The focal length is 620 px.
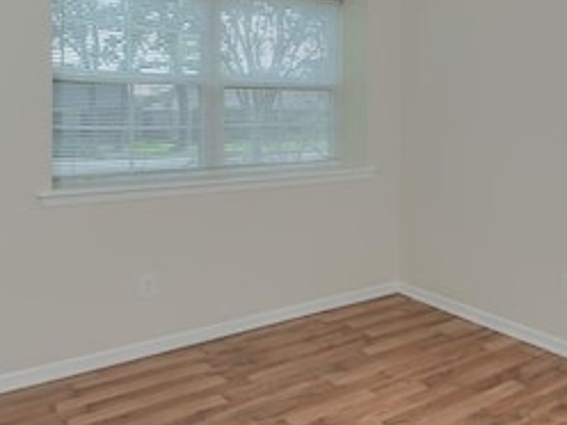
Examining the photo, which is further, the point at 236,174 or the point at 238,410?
the point at 236,174

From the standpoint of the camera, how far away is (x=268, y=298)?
388 cm

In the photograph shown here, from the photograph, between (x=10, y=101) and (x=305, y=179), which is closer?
(x=10, y=101)

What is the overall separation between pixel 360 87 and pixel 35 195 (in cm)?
194

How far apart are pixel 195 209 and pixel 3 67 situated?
111 centimetres

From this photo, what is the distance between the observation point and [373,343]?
3.45m

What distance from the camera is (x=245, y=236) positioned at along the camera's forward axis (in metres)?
3.76

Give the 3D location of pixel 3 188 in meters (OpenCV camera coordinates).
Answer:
(-1.18, -0.14, 3.18)

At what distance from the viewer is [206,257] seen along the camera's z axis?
12.0ft

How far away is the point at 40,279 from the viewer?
332cm

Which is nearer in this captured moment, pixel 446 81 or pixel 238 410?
pixel 238 410

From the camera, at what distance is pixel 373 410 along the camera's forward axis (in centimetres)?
275

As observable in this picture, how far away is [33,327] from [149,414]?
2.50 feet

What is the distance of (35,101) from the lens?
125 inches

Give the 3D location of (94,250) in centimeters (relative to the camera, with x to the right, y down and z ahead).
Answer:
(-85, 15, 340)

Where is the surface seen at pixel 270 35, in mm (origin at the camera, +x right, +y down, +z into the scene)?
(-61, -1131, 3937)

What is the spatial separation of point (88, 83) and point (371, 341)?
6.62ft

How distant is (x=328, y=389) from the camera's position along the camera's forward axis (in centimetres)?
298

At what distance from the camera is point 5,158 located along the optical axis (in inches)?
124

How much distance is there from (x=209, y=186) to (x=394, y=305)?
1.41 m

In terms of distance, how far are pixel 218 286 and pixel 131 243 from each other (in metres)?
0.54
